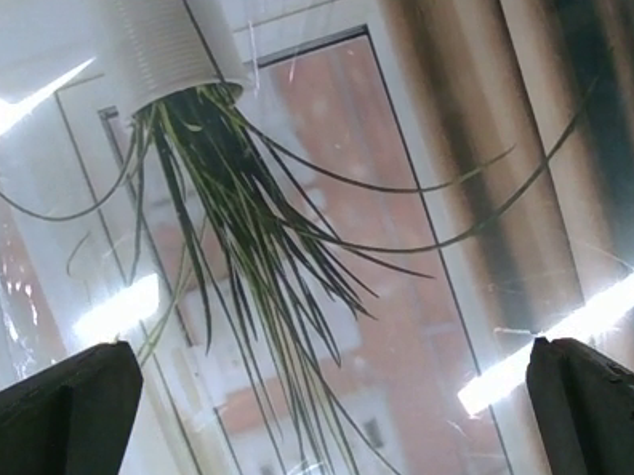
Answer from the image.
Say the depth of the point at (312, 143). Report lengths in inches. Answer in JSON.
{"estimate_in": 9.9}
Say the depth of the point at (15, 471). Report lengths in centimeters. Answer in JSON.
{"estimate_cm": 10.2}
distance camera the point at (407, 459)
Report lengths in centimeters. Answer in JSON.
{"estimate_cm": 26.6}
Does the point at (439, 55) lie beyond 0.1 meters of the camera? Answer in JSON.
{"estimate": true}
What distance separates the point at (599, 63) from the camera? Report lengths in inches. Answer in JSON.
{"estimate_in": 10.0}
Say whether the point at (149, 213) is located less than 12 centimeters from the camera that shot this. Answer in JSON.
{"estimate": false}
